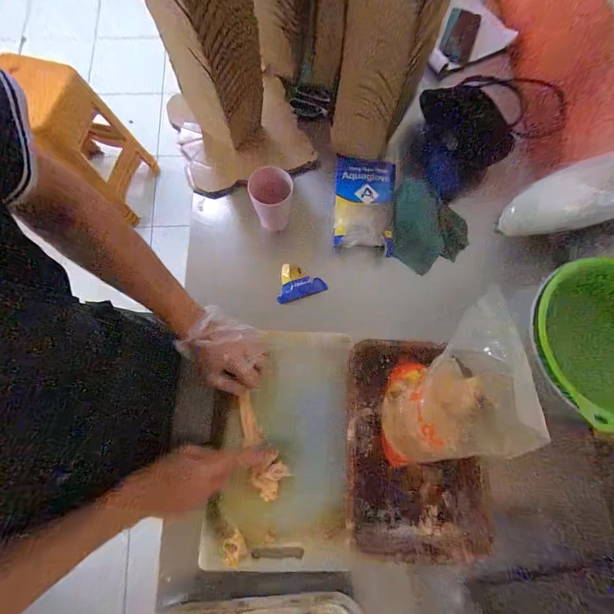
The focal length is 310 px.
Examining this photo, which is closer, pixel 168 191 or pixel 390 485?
pixel 390 485

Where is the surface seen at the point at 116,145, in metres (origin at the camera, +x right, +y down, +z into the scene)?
(-0.847, -0.717, 1.361)

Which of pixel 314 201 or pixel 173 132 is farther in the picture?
pixel 173 132

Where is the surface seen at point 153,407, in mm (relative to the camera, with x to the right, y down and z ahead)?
(-216, 141, 429)

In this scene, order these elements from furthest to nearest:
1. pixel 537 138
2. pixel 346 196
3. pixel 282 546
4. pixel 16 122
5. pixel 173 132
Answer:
pixel 173 132
pixel 537 138
pixel 346 196
pixel 282 546
pixel 16 122

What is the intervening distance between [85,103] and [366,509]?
5.142ft

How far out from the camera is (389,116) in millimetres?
584

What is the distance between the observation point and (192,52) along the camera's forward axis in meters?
0.429

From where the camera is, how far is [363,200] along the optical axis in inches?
22.22

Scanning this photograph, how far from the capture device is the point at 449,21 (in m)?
0.743

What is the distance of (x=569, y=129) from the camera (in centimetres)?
61.4

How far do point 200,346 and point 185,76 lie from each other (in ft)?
1.433

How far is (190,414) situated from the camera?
0.452 m

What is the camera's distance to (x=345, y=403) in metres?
0.490

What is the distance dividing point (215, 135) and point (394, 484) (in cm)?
71.2

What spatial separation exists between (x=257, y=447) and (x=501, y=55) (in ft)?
3.337

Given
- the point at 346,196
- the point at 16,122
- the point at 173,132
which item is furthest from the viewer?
the point at 173,132

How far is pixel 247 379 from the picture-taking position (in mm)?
470

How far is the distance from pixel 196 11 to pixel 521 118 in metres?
0.659

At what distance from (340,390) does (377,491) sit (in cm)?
16.6

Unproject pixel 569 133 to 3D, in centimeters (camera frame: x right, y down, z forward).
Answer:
(52.7, -34.8, 61.4)

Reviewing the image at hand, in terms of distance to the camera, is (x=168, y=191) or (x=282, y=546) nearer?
(x=282, y=546)

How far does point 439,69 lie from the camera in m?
0.701
